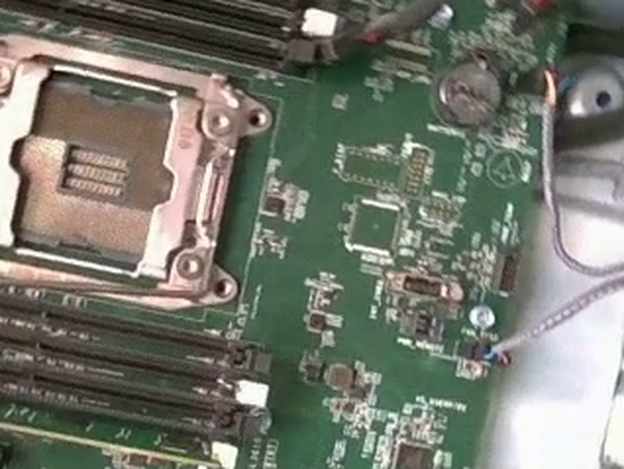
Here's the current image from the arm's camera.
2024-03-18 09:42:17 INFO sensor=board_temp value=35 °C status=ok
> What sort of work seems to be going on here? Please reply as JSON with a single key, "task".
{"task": "working on or inspecting a computer motherboard"}
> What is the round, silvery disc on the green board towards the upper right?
A coin cell battery
> Is the motherboard at [385, 226] more distant from the camera than 0.13 m?
Yep.
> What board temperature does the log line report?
The log line reports a board temperature of 35 °C.
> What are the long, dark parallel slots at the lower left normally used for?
They normally hold a computer's memory modules.
